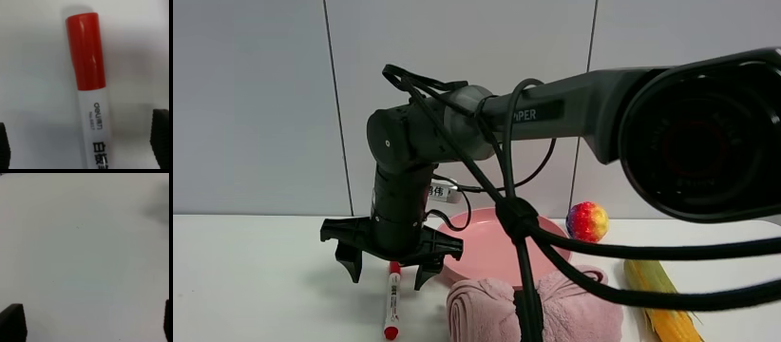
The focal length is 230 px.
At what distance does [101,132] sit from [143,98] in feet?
0.093

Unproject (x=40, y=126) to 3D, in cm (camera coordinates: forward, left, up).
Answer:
(13.9, 2.6, -2.5)

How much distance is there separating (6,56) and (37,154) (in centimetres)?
6.1

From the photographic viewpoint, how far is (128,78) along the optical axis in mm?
125

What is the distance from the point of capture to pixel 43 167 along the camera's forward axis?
0.466 ft

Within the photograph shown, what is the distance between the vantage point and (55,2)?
0.418ft

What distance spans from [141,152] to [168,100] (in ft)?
0.104

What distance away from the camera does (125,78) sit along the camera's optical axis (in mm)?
125

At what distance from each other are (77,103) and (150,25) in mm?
56

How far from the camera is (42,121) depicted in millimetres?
138

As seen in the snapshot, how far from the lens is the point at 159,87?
123 mm

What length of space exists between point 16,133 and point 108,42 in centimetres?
7.6

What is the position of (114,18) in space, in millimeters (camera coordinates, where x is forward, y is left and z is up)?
(123, -15, 34)

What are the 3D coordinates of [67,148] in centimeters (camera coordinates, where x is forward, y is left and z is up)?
(13.7, 1.0, -3.7)

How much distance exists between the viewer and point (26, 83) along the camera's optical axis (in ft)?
0.448

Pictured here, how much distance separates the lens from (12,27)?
134 mm

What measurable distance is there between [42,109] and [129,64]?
0.184 feet

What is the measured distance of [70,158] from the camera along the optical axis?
0.138 m
